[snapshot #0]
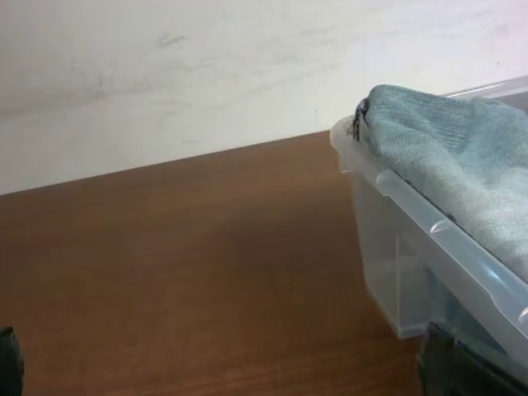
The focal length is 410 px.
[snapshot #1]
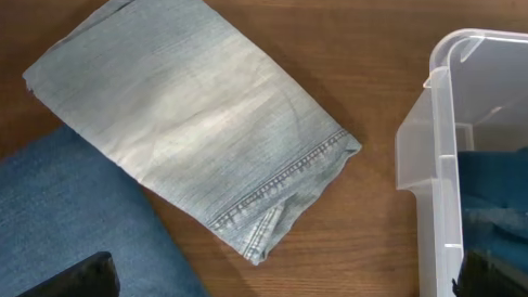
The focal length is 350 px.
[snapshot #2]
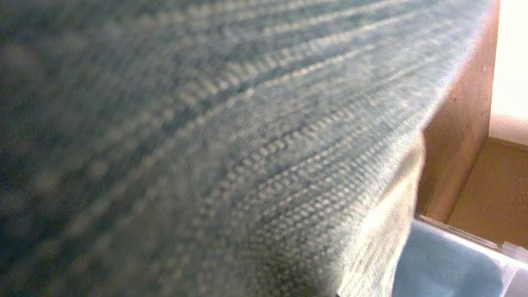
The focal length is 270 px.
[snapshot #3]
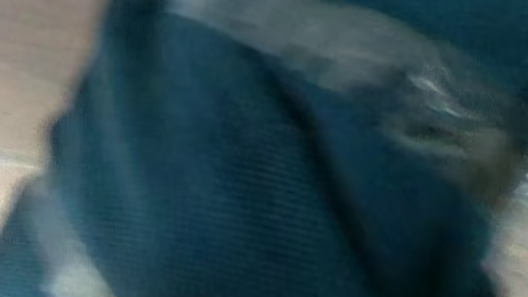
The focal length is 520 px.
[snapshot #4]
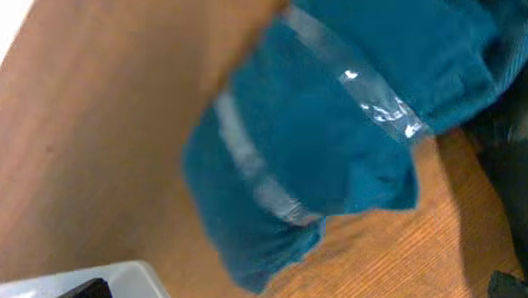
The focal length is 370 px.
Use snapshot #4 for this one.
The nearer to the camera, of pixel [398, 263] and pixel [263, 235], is pixel [263, 235].
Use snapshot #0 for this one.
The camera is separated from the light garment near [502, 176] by 214 mm.
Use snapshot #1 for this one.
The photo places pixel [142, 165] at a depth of 293 mm.
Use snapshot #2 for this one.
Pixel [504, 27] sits 387 mm from the camera.
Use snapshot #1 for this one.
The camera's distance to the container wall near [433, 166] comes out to 207 mm.
